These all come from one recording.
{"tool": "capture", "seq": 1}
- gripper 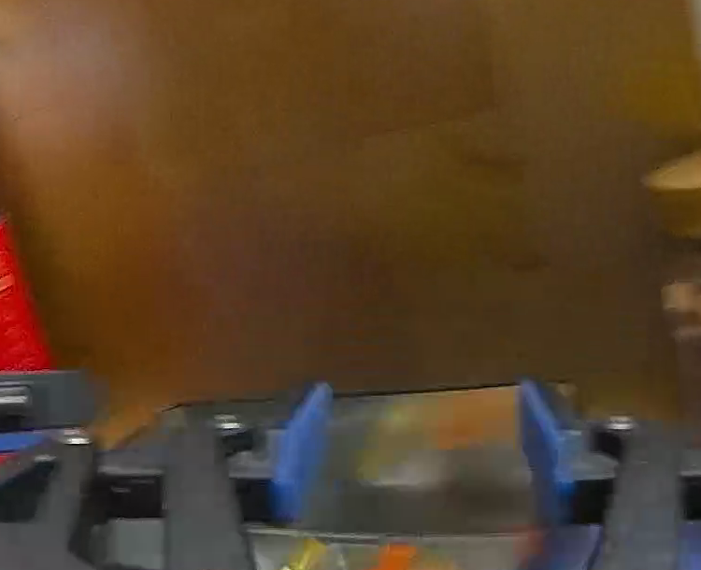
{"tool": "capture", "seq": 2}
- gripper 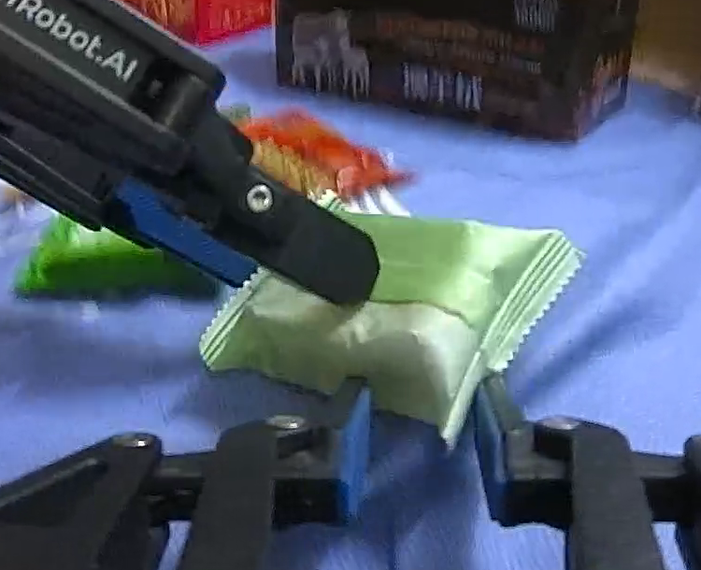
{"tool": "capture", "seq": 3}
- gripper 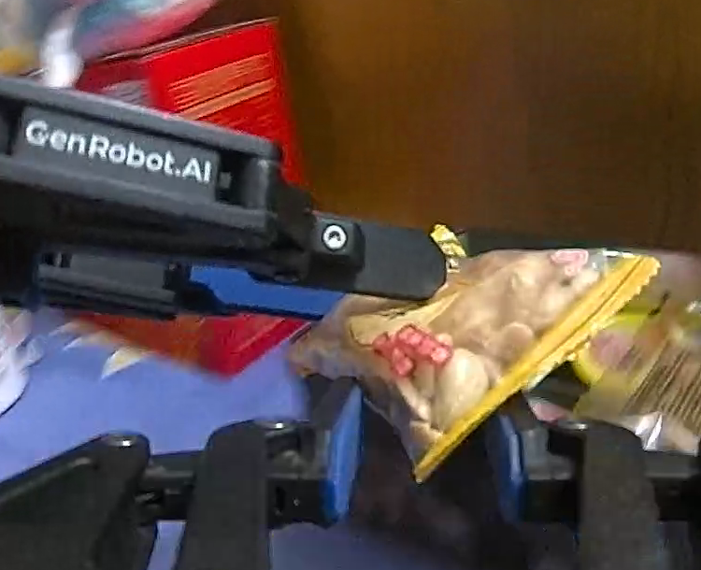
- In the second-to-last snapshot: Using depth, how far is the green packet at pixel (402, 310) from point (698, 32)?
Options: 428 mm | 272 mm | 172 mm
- 428 mm
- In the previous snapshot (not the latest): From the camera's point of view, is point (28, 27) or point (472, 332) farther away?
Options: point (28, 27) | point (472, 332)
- point (472, 332)
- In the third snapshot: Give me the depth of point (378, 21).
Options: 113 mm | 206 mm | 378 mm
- 378 mm
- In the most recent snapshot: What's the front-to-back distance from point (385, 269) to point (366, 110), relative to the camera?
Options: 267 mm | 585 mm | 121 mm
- 267 mm
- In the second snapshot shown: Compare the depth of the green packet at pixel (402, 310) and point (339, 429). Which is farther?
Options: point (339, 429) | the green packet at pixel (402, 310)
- the green packet at pixel (402, 310)
